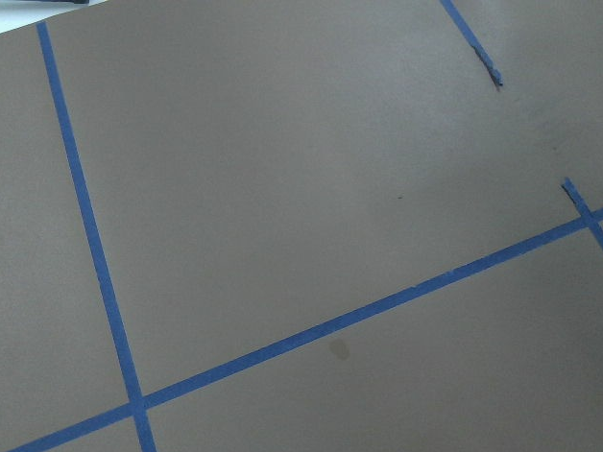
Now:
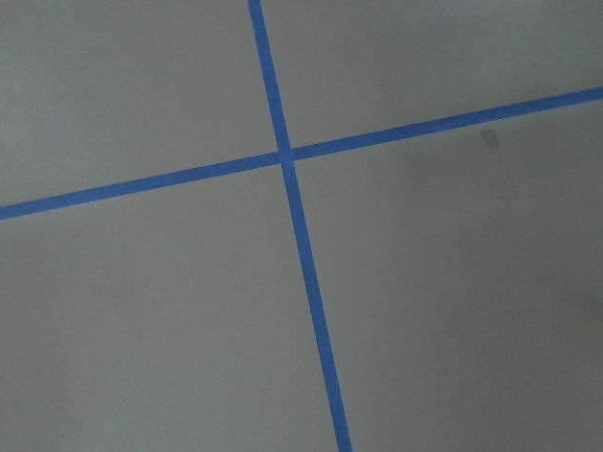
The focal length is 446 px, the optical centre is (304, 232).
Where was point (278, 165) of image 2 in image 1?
[130, 418]
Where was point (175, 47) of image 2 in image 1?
[22, 313]
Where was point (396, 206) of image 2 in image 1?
[256, 440]
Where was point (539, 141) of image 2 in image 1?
[386, 343]
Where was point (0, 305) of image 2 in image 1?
out of view
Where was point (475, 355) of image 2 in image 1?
out of view
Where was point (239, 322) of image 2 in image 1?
out of view
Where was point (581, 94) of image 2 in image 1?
[416, 289]
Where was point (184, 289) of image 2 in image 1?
out of view
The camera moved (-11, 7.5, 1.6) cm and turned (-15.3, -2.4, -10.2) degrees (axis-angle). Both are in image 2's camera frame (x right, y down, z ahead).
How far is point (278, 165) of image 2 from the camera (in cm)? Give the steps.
In image 1: (130, 418)
Lens distortion: small
Without the rotation = (130, 418) rotated by (15.3, 2.4, 10.2) degrees = (143, 259)
Shift in x = 143 - 278 = -135 px
Pixels from centre = 143 - 304 = -161 px
Depth = (focal length × move right - pixels from centre × move ahead) / shift = (446 × (-11) - (-161) × 1.6) / (-135) = (-4906 - (-257.6)) / (-135) = -4648.4 / (-135) = 34.4 cm
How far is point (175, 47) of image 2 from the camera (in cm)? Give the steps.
In image 1: (22, 313)
Lens distortion: small
Without the rotation = (22, 313) rotated by (15.3, 2.4, 10.2) degrees = (48, 145)
Shift in x = 48 - 175 = -127 px
Pixels from centre = 48 - 304 = -256 px
Depth = (focal length × move right - pixels from centre × move ahead) / shift = (446 × (-11) - (-256) × 1.6) / (-127) = (-4906 - (-409.6)) / (-127) = -4496.4 / (-127) = 35.4 cm
